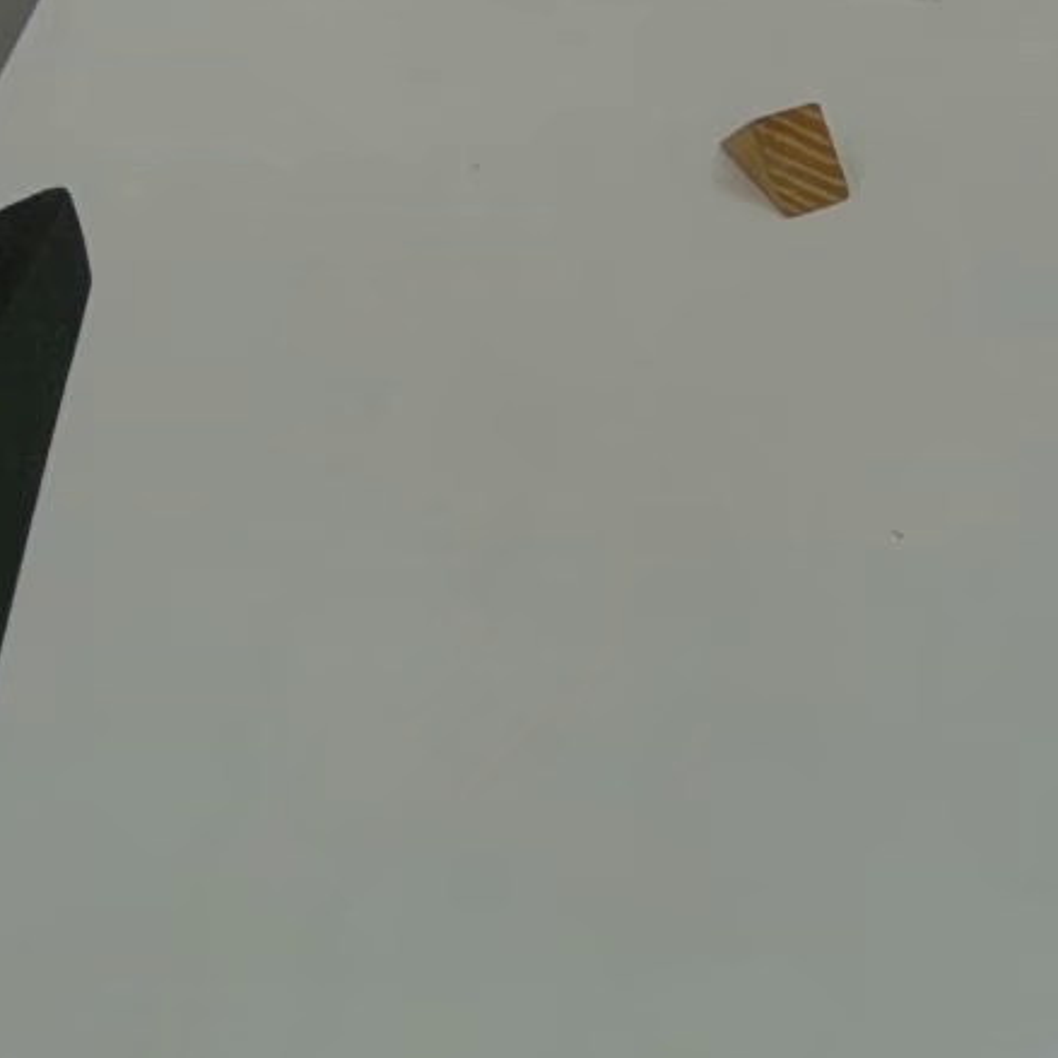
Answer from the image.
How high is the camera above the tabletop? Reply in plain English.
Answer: The lens's height over the tabletop is 32.1 cm.
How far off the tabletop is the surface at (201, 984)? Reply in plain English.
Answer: Measured up from the tabletop, the surface at (201, 984) is at 0.0 cm.
